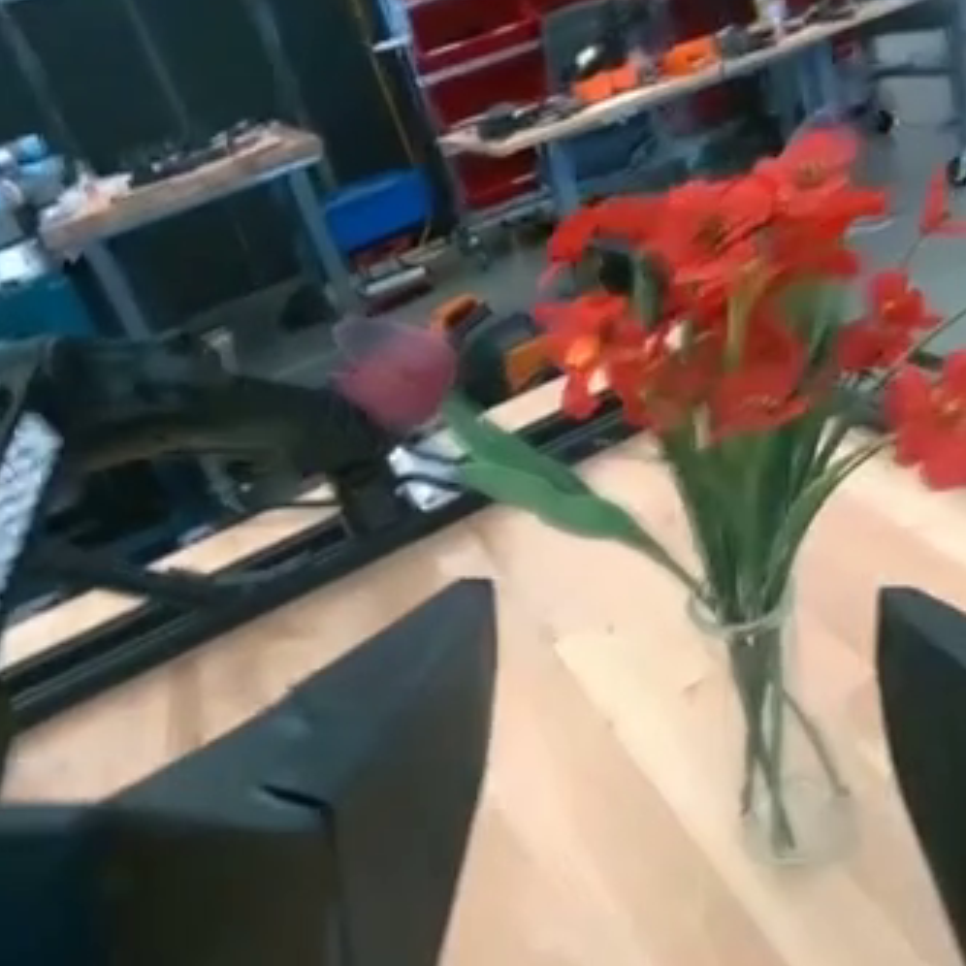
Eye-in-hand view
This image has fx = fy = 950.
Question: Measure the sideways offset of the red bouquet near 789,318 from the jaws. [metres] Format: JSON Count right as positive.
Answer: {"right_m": 0.048}

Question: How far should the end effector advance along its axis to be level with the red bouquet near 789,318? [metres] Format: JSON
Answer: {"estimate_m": 0.203}

